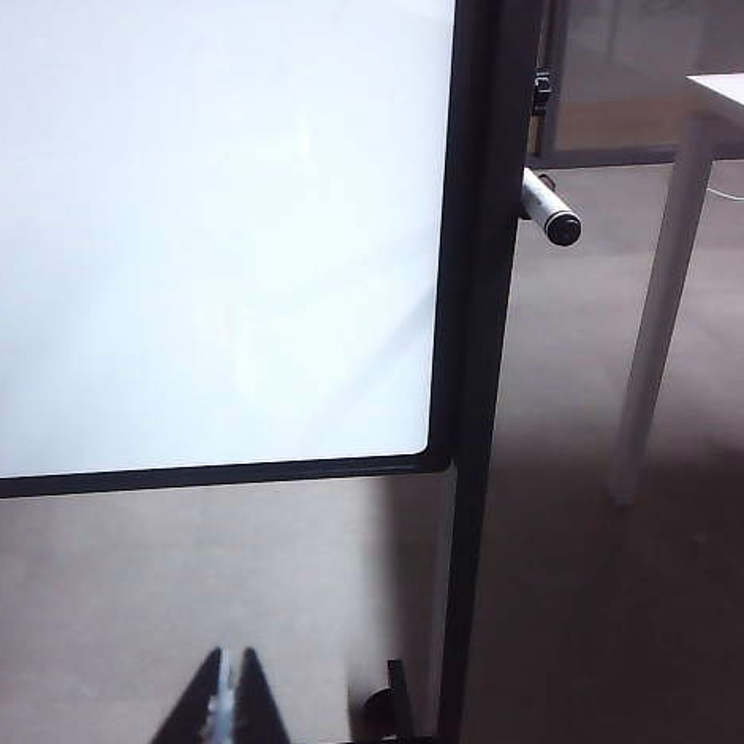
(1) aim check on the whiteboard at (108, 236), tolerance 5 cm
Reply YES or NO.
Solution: NO.
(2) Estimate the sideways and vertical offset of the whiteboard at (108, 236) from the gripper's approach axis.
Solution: Left 10.1 cm; down 5.6 cm.
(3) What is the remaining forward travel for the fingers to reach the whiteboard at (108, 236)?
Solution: About 30.5 cm.
